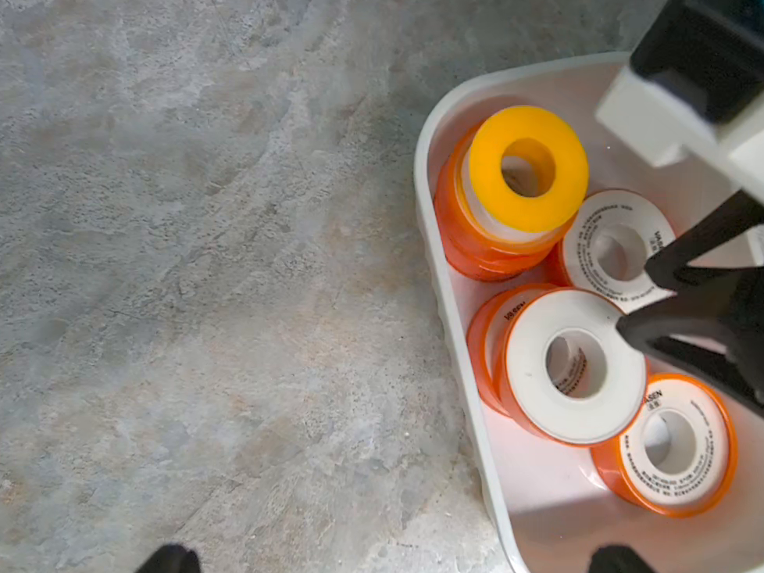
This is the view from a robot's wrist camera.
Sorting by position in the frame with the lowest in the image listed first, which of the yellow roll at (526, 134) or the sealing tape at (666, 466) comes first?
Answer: the sealing tape
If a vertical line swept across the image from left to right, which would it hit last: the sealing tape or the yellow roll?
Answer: the sealing tape
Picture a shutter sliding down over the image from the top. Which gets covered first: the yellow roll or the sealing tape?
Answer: the yellow roll
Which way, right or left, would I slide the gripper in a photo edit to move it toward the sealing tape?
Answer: right
